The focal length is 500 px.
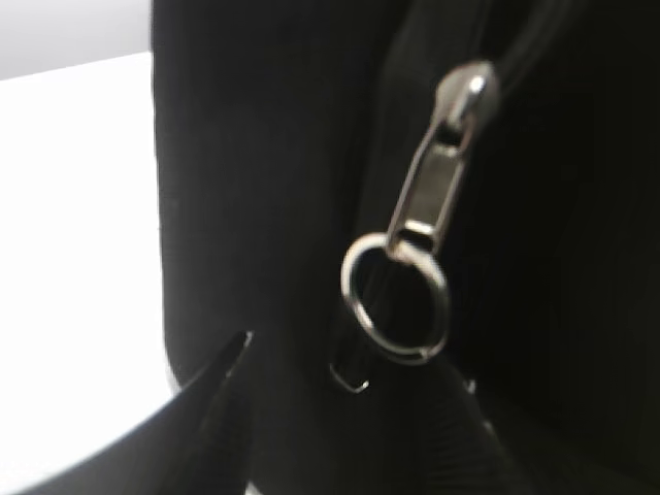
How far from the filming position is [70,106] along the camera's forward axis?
12.10 inches

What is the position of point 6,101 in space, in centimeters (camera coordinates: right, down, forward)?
(-19.7, -8.0, 30.9)

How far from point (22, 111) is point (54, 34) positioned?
0.407 ft

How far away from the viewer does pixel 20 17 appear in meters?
0.372

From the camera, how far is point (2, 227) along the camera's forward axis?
0.231m

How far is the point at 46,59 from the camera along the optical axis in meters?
0.389

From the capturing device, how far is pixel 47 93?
0.318m

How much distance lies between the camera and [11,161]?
26.5 centimetres

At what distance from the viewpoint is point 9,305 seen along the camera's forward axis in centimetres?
20.1

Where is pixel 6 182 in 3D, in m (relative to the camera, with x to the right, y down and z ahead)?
(-0.162, -0.026, 0.253)

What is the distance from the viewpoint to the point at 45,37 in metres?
0.387
